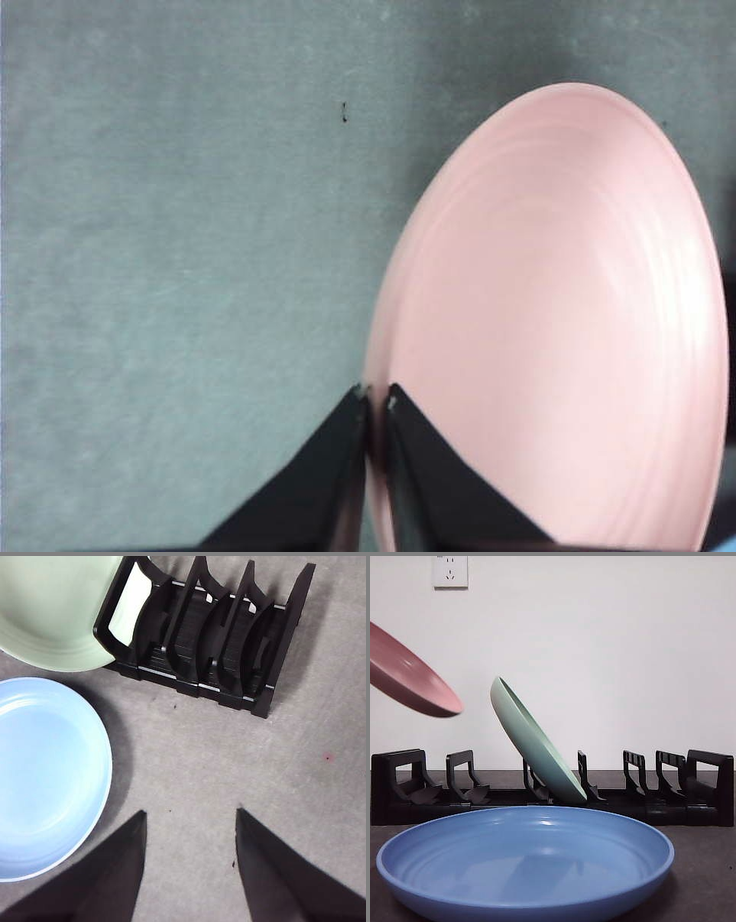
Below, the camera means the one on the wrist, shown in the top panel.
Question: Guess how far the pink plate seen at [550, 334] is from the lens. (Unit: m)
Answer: approximately 0.196 meters

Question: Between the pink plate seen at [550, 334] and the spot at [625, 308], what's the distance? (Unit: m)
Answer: approximately 0.044 meters

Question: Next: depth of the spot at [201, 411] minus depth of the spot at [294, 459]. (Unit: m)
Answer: approximately 0.299 meters

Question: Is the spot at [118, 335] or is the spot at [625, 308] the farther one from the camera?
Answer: the spot at [118, 335]

